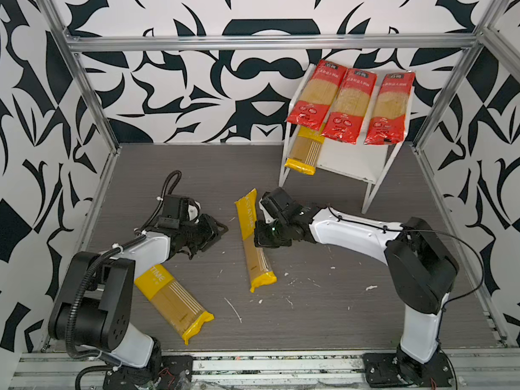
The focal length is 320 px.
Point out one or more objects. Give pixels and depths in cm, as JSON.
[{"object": "white two-tier shelf", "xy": [367, 163], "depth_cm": 96.4}, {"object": "aluminium front rail", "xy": [486, 372], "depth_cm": 77.2}]
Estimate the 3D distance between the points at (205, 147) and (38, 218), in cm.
61.3
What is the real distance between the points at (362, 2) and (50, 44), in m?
0.888
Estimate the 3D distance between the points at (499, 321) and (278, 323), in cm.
61.0
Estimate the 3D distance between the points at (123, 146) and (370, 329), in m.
1.047
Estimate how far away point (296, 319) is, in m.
0.843
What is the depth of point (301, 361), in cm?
78.4
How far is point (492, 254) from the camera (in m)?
0.912
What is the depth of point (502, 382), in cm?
74.1
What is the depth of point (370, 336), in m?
0.813
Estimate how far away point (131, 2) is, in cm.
88.0
